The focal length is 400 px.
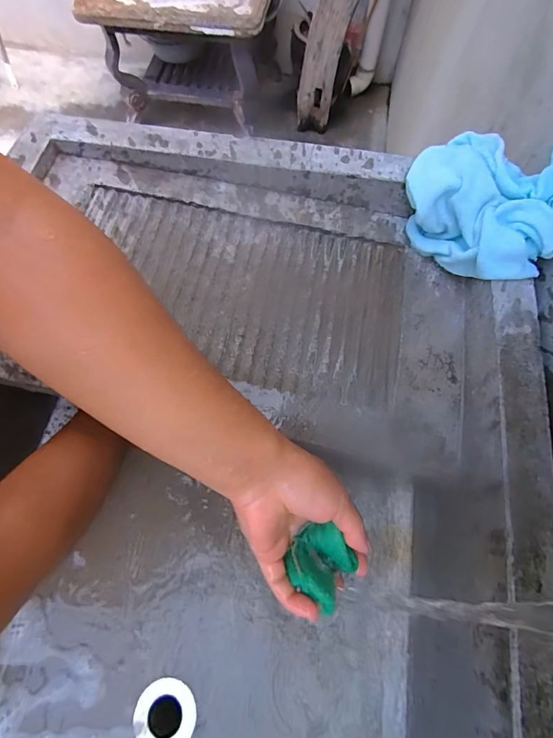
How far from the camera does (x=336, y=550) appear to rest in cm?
33.0

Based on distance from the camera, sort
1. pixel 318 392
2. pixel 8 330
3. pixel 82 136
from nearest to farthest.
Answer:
pixel 8 330 → pixel 318 392 → pixel 82 136

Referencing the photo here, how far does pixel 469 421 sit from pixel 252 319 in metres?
0.218

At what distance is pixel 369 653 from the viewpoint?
17.10 inches

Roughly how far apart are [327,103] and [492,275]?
5.009 ft

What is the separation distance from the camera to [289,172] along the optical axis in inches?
15.74

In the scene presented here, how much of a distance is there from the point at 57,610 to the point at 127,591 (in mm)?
72

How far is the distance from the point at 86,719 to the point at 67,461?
0.274 meters

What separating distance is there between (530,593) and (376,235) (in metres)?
0.329

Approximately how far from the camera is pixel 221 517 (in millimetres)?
475

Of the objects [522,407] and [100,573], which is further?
[100,573]

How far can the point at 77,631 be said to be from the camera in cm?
44.7

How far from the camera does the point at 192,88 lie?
1458 millimetres

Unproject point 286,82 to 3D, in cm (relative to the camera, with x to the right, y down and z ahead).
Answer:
(4.3, -124.1, 161.7)

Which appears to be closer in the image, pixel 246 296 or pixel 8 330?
pixel 8 330

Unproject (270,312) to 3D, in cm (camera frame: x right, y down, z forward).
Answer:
(-0.6, -5.8, 39.6)

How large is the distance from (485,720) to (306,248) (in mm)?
396

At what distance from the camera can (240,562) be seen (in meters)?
0.466

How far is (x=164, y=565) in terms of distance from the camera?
18.30 inches

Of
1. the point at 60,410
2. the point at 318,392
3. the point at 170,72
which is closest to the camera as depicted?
the point at 318,392

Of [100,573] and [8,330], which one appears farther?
[100,573]

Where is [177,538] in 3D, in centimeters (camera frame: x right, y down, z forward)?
(-11.1, 18.7, 47.1)

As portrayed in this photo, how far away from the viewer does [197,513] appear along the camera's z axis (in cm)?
47.7
